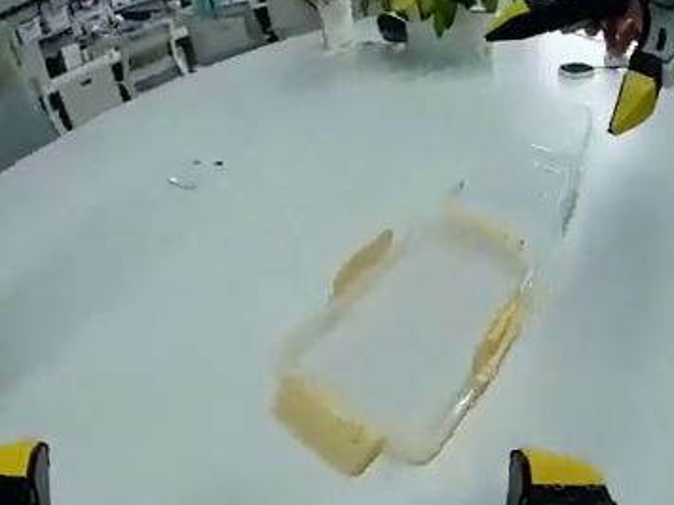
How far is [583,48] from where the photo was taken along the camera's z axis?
3.003 feet

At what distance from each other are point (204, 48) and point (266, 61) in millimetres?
2225

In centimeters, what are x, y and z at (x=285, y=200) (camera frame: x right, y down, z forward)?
(-4.8, -5.0, 38.0)

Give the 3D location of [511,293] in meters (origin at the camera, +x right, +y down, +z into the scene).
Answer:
(0.121, 0.027, 0.259)

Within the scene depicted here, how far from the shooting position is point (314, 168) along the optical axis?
426 mm

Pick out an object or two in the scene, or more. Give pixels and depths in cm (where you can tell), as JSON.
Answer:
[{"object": "clear plastic container", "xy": [412, 346]}, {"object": "flat clear lid", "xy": [536, 175]}, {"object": "white table", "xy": [118, 291], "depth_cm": 30.2}]

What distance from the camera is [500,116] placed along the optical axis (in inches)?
19.76

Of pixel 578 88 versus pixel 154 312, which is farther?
pixel 578 88

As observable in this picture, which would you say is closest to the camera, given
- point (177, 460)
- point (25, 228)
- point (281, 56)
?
point (177, 460)

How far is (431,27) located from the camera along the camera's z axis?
72.0cm

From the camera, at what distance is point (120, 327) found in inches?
10.58

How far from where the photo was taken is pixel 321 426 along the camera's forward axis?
0.198 metres

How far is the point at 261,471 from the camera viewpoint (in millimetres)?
181

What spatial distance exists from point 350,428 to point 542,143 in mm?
405

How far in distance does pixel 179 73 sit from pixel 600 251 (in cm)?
315.1

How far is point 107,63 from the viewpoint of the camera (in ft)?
7.500

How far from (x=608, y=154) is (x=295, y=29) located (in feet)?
4.705

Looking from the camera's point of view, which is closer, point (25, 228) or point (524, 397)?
point (524, 397)
